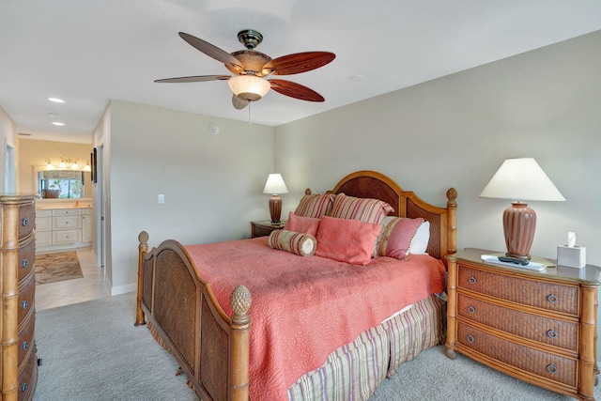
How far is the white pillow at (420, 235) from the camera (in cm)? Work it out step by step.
Opposite edges: (424, 220), (416, 254)
True span ≈ 32.9 cm
Apparent span = √((424 − 416)² + (254 − 220)²) = 35 px
Focal length ≈ 280 px
Depth = focal length × true span / apparent span = 280 × 32.9 / 35 = 263.2 cm
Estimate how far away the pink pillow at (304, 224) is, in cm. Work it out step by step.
Opposite edges: (286, 220), (318, 228)
True span ≈ 32.9 cm
Apparent span = √((318 − 286)² + (228 − 220)²) = 33 px
Depth = focal length × true span / apparent span = 280 × 32.9 / 33 = 279.2 cm
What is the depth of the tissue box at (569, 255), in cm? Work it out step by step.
Opposite edges: (556, 257), (586, 257)
True span ≈ 19.3 cm
Apparent span = 586 − 556 = 30 px
Depth = focal length × true span / apparent span = 280 × 19.3 / 30 = 180.1 cm
